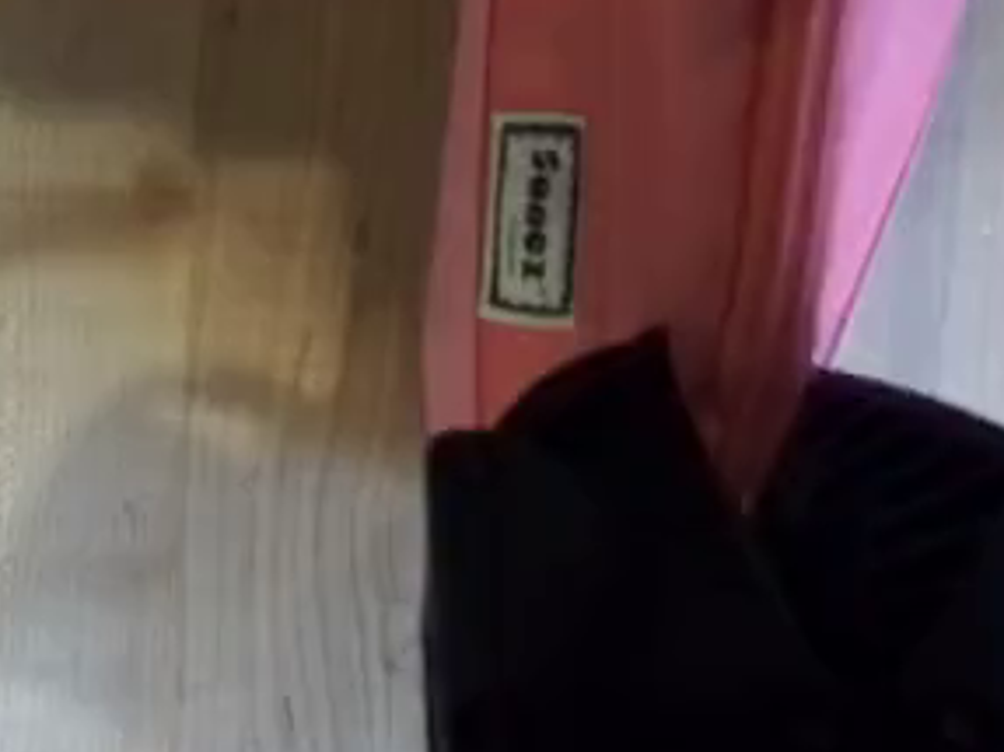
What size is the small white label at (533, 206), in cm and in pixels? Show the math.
Actual span ~ 3.4 cm
Edges: (526, 324), (539, 118)
Span in pixels = sqrt((539 - 526)**2 + (324 - 118)**2) = 206 px
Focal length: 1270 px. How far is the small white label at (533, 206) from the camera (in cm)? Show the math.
Depth = focal length * actual span / span in pixels = 1270 * 3.4 / 206 = 21.0 cm
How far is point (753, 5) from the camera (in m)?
0.181
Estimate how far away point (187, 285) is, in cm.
26.1
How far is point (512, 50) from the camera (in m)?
0.211
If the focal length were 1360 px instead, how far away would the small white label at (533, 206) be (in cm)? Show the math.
Depth = focal length * actual span / span in pixels = 1360 * 3.4 / 206 = 22.4 cm
